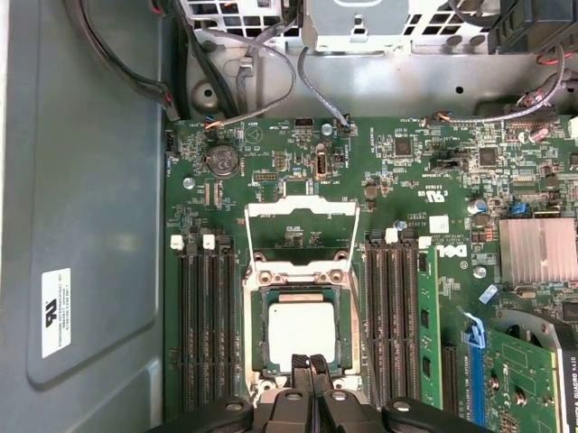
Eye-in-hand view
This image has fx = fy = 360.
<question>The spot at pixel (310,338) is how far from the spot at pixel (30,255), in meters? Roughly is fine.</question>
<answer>approx. 0.16 m</answer>
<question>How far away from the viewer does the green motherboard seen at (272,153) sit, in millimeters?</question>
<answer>approx. 245 mm</answer>
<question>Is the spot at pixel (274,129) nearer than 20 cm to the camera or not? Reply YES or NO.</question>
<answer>NO</answer>
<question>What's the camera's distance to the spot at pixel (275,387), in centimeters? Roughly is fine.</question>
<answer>approx. 23 cm</answer>
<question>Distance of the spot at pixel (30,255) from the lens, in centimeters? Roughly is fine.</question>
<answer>approx. 12 cm</answer>
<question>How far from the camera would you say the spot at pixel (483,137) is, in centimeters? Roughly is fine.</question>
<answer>approx. 25 cm</answer>
